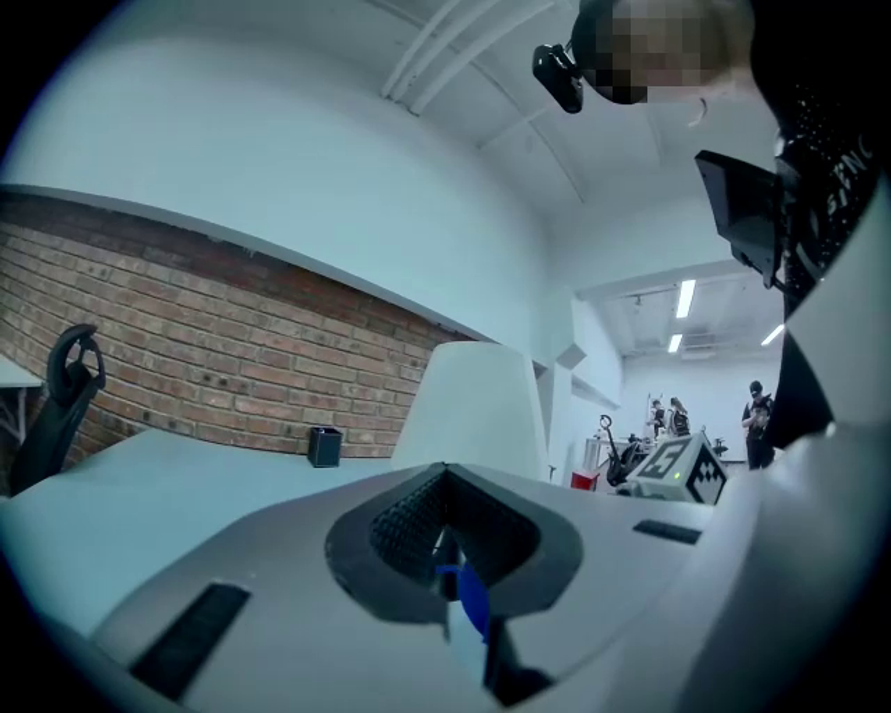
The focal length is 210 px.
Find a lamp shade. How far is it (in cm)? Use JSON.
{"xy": [475, 412], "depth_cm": 21.8}
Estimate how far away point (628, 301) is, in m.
2.811
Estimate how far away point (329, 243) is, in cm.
65.0
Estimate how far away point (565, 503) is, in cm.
6.2
